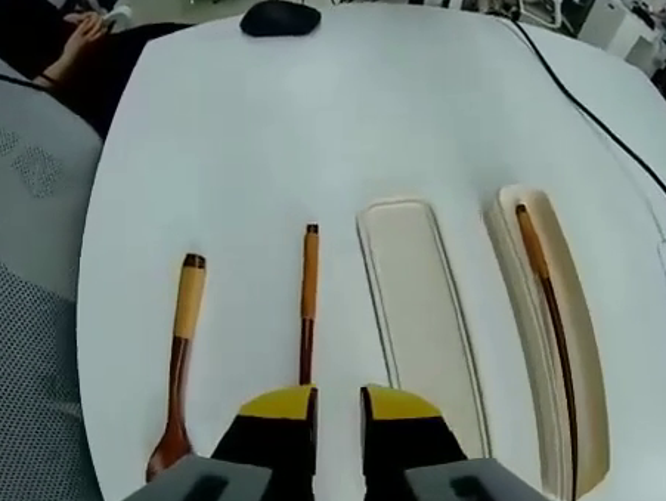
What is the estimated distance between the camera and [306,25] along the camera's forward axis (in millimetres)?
298

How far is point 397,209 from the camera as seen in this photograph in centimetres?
21.4

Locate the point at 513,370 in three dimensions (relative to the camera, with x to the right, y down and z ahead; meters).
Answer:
(0.119, 0.079, 0.171)

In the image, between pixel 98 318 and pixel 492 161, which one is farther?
pixel 492 161

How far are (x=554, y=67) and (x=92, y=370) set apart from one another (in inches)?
25.49

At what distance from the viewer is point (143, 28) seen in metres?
0.577

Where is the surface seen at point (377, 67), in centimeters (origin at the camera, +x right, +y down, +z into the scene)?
(4.6, -18.9, 28.2)

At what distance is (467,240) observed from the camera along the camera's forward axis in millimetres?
207

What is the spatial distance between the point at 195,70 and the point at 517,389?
41.8 cm

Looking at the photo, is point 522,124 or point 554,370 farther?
point 522,124

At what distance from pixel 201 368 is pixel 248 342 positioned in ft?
0.116

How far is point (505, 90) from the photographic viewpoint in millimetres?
281

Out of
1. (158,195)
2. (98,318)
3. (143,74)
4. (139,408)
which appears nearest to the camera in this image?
(139,408)

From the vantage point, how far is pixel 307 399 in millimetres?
96

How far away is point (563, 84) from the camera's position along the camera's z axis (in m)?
0.295

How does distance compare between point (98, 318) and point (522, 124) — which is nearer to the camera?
point (98, 318)

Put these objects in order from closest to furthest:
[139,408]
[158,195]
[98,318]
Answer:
[139,408] < [98,318] < [158,195]

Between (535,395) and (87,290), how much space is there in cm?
33.2

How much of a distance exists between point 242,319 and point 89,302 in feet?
0.422

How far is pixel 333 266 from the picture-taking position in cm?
19.7

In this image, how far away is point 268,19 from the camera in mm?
291

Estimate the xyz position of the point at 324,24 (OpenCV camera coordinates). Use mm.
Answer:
(-11, -285, 320)

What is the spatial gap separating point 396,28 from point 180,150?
30.2 centimetres
